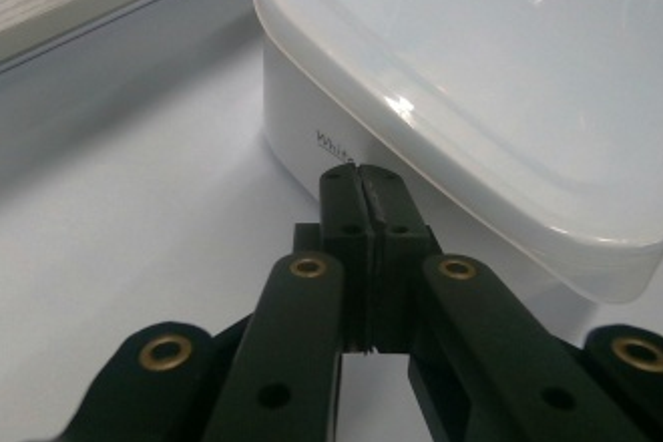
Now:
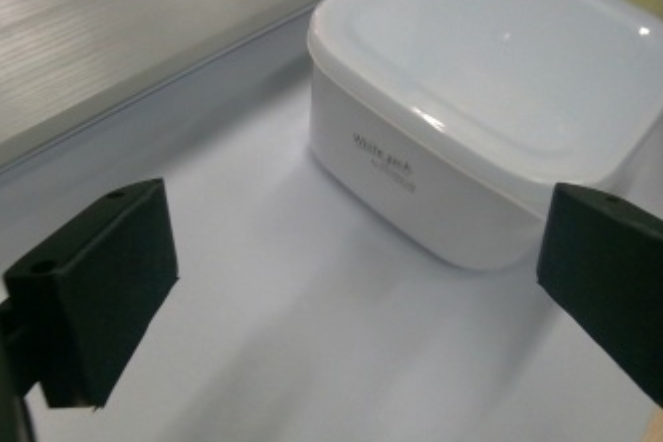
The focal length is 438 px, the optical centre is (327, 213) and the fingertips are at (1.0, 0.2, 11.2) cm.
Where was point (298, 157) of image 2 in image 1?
[251, 144]
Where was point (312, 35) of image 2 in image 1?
out of view
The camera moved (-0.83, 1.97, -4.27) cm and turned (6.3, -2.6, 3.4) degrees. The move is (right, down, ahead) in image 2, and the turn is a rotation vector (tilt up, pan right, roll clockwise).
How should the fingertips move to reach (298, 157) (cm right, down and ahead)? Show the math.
In image 1: (251, 144)
Lens distortion: small
With the camera's turn undone = (251, 144) rotated by (-6.3, 2.6, -3.4) degrees = (270, 197)
Parallax in y = 197 - 157 = 40 px
Pixels from centre = 197 - 213 = -16 px
Depth = (focal length · move down - pixels from centre · move ahead) / parallax = (438 · 1.97 - (-16) · (-4.27)) / 40 = (862.86 - 68.32) / 40 = 794.54 / 40 = 19.9 cm
Right of the camera = (x - centre x) · depth / focal length = (298 - 327) · 19.9 / 438 = -1.3 cm
Down from the camera = (y - centre y) · depth / focal length = (157 - 213) · 19.9 / 438 = -2.5 cm
Offset = (right, down, depth) - fingertips = (-1.3, -2.5, 19.9) - (1.0, 0.2, 11.2) = (-2.3, -2.7, 8.7) cm
Is that point where the fingertips would close? no
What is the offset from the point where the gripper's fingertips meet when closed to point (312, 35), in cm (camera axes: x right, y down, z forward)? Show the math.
In image 1: out of view, so can't triangulate
Depth ≈ 14.4 cm
Right of the camera = (x - centre x) · depth / focal length = (312 - 327) · 14.4 / 438 = -0.5 cm
Down from the camera = (y - centre y) · depth / focal length = (35 - 213) · 14.4 / 438 = -5.9 cm
Offset = (right, down, depth) - fingertips = (-0.5, -5.9, 14.4) - (1.0, 0.2, 11.2) = (-1.5, -6.1, 3.2) cm
Is that point where the fingertips would close? no
